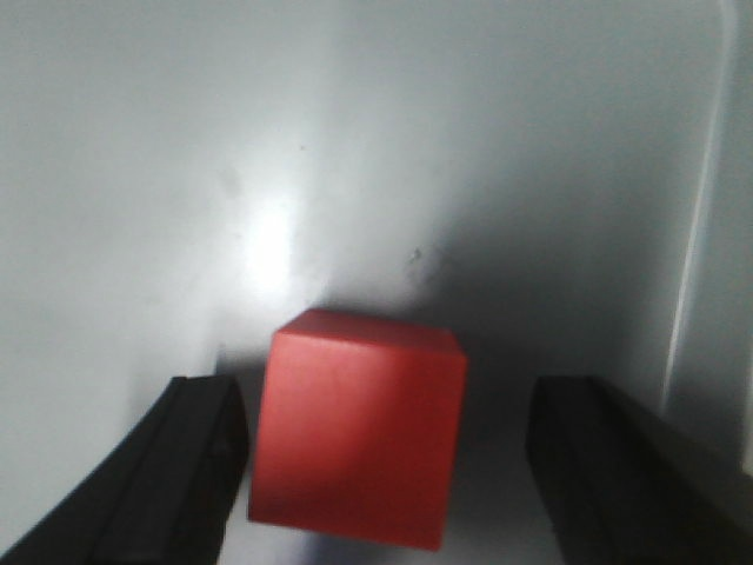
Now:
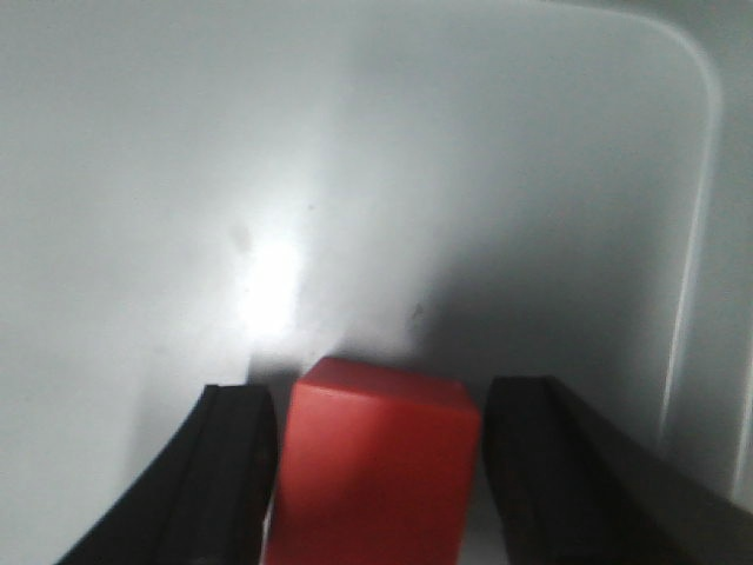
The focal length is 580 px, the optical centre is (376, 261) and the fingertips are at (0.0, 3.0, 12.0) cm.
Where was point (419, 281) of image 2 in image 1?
[418, 225]
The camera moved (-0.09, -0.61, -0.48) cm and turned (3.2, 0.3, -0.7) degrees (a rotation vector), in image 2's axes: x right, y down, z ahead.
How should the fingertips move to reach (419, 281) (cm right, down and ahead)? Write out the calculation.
In image 1: (418, 225)
Lens distortion: small
Corrected for the turn = (418, 225) rotated by (-3.2, -0.3, 0.7) degrees = (415, 258)
Parallax in y = 258 - 281 = -23 px
Pixels from centre = 258 - 261 = -3 px
Depth = (focal length × move down - pixels from centre × move ahead) / parallax = (580 × (-0.61) - (-3) × (-0.48)) / (-23) = (-353.8 - 1.44) / (-23) = -355.24 / (-23) = 15.4 cm
Right of the camera = (x - centre x) × depth / focal length = (419 - 376) × 15.4 / 580 = 1.1 cm
Down from the camera = (y - centre y) × depth / focal length = (281 - 261) × 15.4 / 580 = 0.5 cm
From the fingertips = (right, down, depth) - fingertips = (1.1, 0.5, 15.4) - (0.0, 3.0, 12.0) = (1.1, -2.5, 3.4) cm
Between the fingers? no
